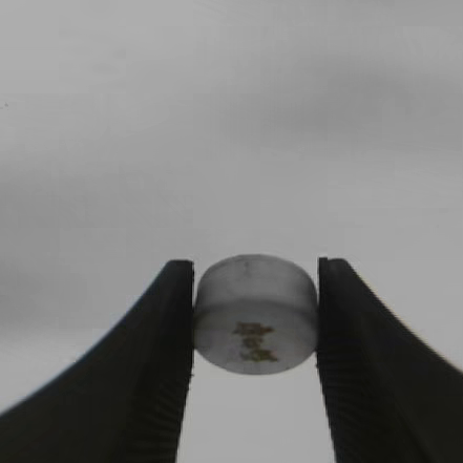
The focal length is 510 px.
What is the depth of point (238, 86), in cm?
28.3
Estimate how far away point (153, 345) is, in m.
0.08
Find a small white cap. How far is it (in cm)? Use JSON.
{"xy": [256, 314], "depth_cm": 10.8}
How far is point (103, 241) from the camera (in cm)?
31.1
